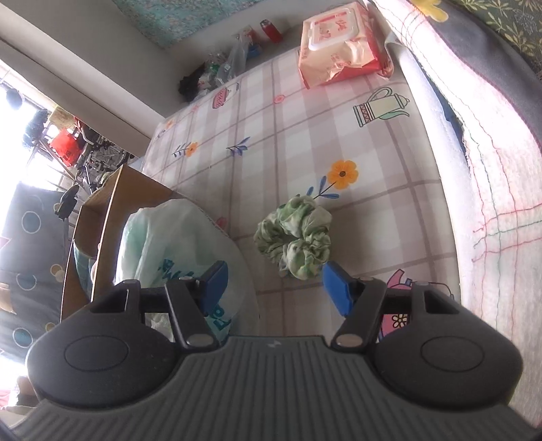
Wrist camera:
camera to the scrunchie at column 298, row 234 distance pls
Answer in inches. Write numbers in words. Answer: ten inches
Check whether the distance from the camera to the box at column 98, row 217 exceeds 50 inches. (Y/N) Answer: N
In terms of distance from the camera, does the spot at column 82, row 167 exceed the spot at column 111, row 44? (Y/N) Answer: Y
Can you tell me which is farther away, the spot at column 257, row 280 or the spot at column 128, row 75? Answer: the spot at column 128, row 75
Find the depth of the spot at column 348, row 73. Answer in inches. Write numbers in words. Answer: twelve inches
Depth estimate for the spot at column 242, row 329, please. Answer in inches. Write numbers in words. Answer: ten inches
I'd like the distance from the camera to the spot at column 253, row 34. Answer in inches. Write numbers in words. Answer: fifty-nine inches
